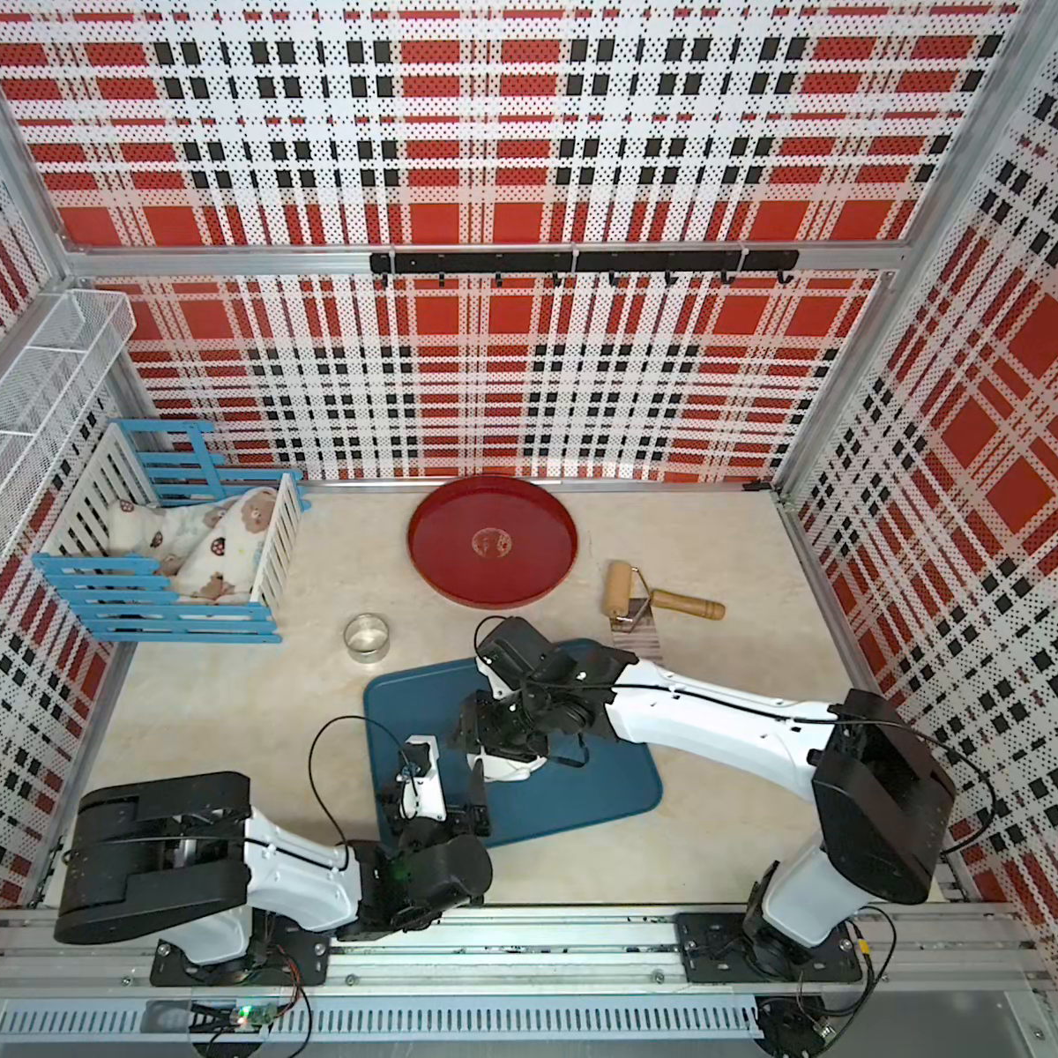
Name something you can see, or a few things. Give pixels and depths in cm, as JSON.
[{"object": "wooden rolling pin", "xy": [627, 595], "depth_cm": 105.1}, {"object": "aluminium base rail", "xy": [495, 977], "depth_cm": 74.3}, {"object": "green circuit board", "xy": [249, 1016], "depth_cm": 70.2}, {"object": "blue white toy crib", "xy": [157, 538], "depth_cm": 108.3}, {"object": "round red tray", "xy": [488, 543], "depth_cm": 114.3}, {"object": "baby doll in crib", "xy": [210, 550], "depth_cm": 105.7}]
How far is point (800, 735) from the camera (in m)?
0.48
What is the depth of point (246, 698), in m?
0.97
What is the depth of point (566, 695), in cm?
60.5
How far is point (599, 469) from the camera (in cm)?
128.6
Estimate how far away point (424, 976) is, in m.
0.74
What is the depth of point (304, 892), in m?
0.53
